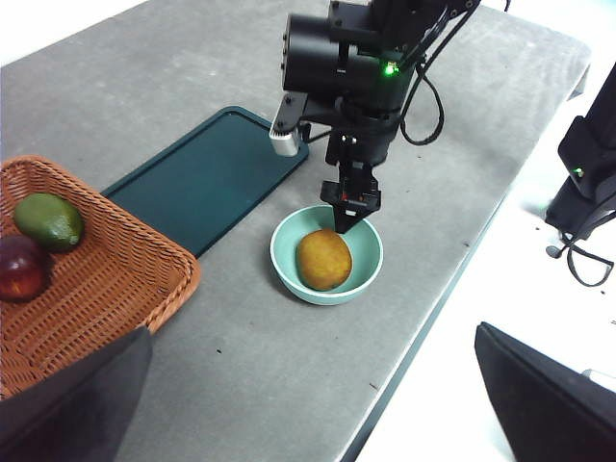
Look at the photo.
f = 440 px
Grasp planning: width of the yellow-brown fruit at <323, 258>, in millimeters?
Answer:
59 mm.
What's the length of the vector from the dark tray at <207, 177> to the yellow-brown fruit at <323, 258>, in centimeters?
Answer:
22.2 cm.
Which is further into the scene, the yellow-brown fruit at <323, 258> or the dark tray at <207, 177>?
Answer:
The dark tray.
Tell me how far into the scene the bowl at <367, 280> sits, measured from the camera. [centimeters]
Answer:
45.5 cm.
